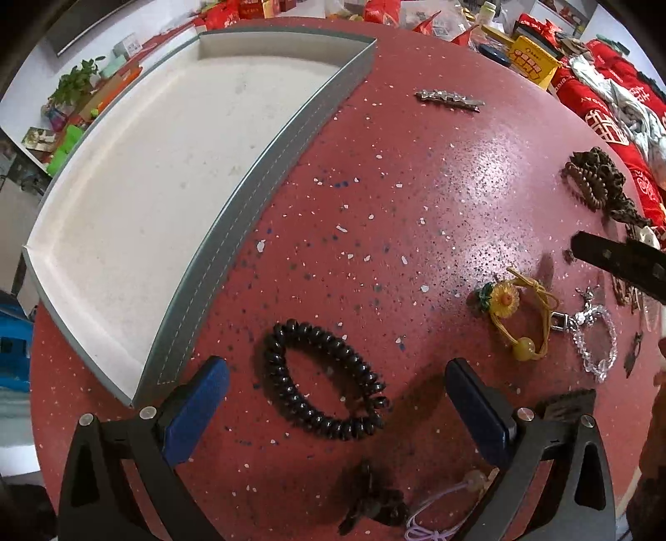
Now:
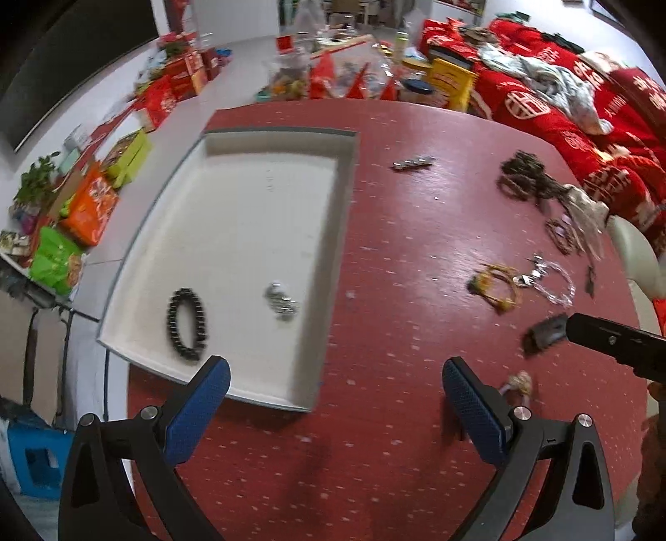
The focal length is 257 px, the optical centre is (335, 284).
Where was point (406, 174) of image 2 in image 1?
[432, 110]
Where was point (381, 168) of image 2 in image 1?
[400, 93]
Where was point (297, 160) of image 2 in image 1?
[292, 66]
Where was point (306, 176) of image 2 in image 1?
[291, 82]
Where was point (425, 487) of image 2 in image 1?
out of view
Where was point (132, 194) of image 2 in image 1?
hidden
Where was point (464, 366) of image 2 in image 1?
on the gripper
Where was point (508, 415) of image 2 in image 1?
on the gripper
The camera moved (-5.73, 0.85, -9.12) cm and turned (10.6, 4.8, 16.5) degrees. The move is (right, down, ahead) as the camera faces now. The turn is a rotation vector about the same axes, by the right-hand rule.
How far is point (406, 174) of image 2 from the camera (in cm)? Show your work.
Same point in image 1: (432, 110)
Lens distortion: too large to triangulate
Depth by eye ≈ 28.4 cm
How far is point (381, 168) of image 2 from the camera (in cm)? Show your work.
Same point in image 1: (400, 93)
Lens distortion: too large to triangulate
Depth by eye ≈ 28.7 cm
